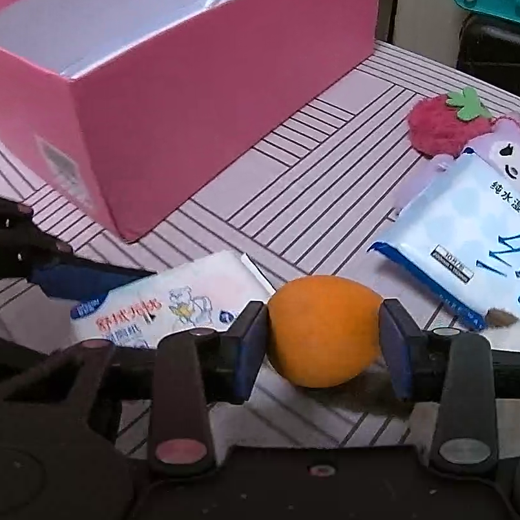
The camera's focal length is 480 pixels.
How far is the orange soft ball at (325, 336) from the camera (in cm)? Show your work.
Physical size ~ 3.6 cm
Edges: (325, 276), (325, 387)
Apparent size = 387 - 276 = 111 px
Distance = focal length * physical size / apparent size = 480 * 3.6 / 111 = 15.6 cm
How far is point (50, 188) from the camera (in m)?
0.289
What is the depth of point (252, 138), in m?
0.318
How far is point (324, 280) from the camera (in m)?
0.154
